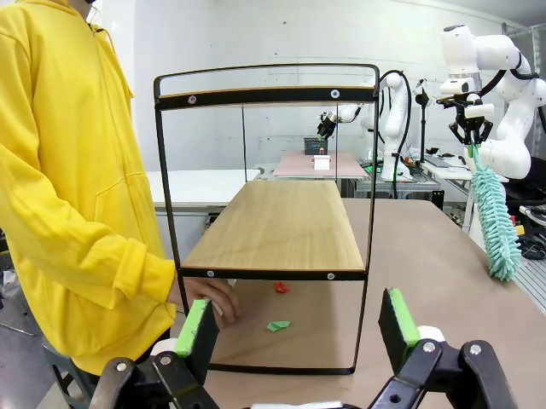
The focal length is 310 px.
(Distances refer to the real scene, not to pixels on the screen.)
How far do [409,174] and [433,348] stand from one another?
2075mm

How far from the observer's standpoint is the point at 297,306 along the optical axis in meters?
0.515

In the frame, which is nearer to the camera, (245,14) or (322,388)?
(322,388)

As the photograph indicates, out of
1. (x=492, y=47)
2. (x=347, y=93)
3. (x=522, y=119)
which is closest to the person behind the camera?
(x=347, y=93)

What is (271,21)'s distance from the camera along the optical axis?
2920 mm

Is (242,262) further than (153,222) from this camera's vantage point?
No

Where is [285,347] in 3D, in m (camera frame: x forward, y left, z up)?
(0.419, -0.009, -0.184)

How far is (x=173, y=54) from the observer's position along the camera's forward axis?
2.100 m

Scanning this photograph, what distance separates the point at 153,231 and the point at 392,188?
1706 mm

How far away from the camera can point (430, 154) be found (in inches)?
101.15

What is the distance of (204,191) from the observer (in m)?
1.267

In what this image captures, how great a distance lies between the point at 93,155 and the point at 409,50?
3536mm

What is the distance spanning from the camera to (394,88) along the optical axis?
5.610ft

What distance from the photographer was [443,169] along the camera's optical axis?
2.024 metres

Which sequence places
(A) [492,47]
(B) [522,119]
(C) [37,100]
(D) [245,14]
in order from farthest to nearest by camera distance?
(D) [245,14] → (B) [522,119] → (A) [492,47] → (C) [37,100]

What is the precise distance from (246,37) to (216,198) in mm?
2671

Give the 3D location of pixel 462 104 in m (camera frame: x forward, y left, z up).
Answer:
(0.592, -0.425, 0.269)

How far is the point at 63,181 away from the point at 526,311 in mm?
806

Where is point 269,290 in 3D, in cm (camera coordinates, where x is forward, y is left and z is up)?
(56.1, 1.9, -13.2)

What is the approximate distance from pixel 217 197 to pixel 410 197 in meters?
1.466

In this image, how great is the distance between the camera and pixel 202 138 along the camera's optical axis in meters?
2.913

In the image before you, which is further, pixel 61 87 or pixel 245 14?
pixel 245 14

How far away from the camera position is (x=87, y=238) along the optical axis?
337 mm
